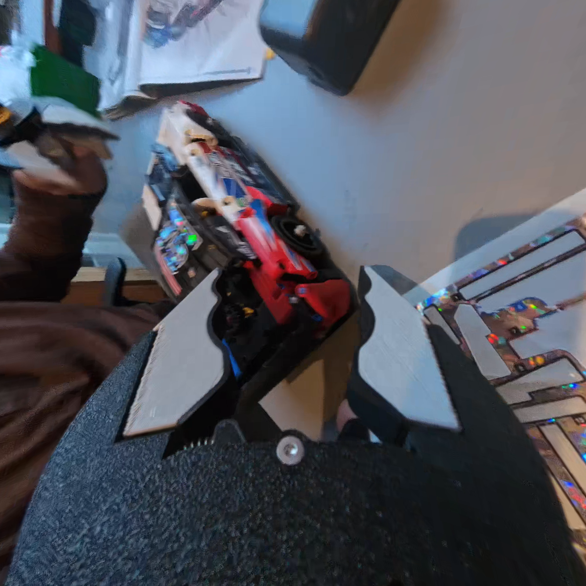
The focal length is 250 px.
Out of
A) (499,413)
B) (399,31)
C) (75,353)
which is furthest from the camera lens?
(75,353)

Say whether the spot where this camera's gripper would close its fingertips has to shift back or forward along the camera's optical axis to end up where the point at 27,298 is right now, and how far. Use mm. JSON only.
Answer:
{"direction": "forward", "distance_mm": 309}

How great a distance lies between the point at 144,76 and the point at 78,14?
500 millimetres

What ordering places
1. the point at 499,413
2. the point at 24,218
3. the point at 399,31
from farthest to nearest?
the point at 24,218, the point at 399,31, the point at 499,413

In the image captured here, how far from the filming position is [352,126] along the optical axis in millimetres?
165

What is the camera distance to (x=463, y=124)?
0.410 feet

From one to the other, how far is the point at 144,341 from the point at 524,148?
0.582ft

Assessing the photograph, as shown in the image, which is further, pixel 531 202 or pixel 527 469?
pixel 531 202

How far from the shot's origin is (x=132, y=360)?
77mm

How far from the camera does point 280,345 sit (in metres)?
0.15

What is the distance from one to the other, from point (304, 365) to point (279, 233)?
11.0 cm

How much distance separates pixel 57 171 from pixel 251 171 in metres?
0.24

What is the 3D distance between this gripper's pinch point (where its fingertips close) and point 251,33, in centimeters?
23.0

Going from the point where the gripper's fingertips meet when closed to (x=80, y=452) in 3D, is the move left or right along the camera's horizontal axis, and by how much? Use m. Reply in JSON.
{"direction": "left", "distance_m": 0.047}

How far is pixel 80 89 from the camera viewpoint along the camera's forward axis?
0.56 meters

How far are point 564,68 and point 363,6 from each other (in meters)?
0.10

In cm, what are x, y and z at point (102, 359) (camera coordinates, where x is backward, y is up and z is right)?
(-37.8, -10.3, -29.4)

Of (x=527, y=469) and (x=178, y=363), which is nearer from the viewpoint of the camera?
(x=527, y=469)

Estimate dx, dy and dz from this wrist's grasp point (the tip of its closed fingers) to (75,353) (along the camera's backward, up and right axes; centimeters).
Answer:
(-21.7, -10.6, -32.7)

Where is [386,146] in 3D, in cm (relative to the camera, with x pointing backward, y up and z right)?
(-15.1, 9.0, 5.8)

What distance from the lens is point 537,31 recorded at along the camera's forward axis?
0.348 feet

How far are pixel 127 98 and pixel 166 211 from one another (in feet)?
1.11

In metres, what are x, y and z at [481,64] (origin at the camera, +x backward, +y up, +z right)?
(-0.119, 0.110, 0.091)

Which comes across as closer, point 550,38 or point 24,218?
point 550,38

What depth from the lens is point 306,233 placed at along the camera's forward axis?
17.6cm

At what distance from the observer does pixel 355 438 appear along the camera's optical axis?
0.187 feet

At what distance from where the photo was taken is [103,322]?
418mm
